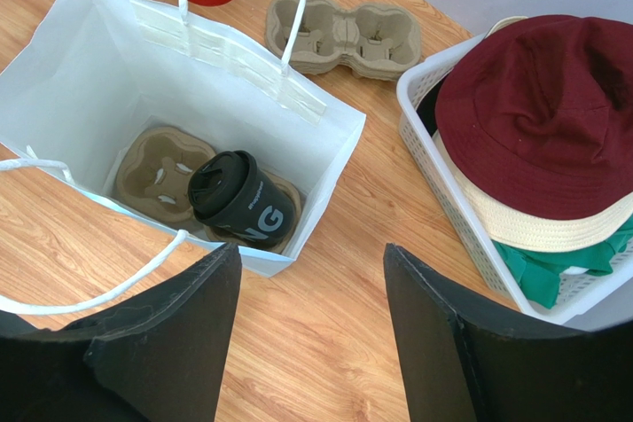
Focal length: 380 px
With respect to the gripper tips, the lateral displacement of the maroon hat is 231 millimeters to the right.
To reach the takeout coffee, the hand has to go left.
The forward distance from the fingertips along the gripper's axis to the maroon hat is 231 millimeters.
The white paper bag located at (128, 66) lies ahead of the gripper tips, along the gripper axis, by 228 millimeters.
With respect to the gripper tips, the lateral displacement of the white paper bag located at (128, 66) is 165 millimeters to the left.
